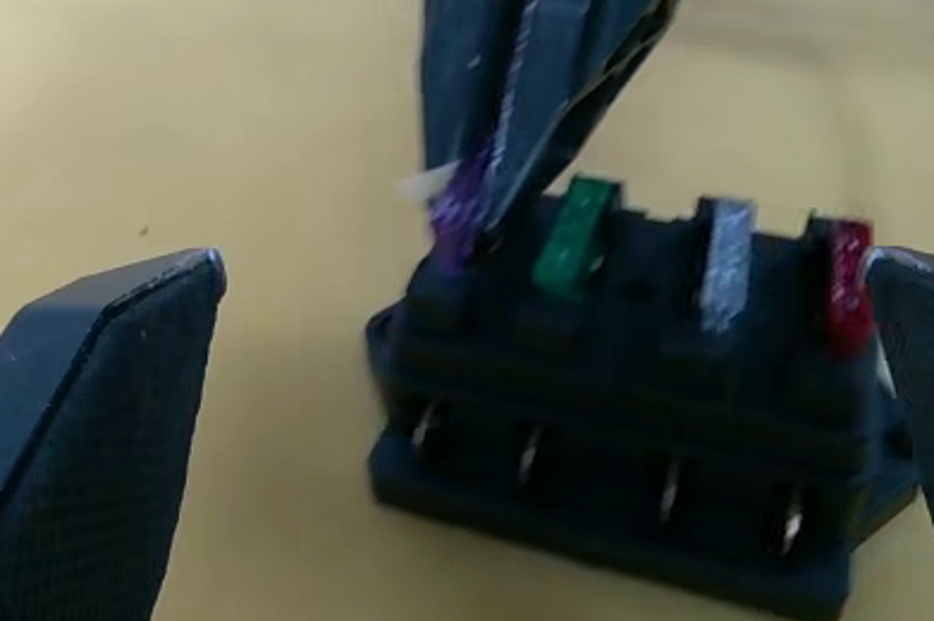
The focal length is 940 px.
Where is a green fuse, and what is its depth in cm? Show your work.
Position in the image: (574, 249)
Edges: (552, 295), (603, 182)
Apparent span = √((603 - 552)² + (295 - 182)²) = 124 px
Real span ≈ 1.8 cm
Distance = focal length · real span / apparent span = 940 · 1.8 / 124 = 13.6 cm
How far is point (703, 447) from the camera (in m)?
0.12
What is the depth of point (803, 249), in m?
0.13
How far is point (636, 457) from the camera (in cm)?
13.1
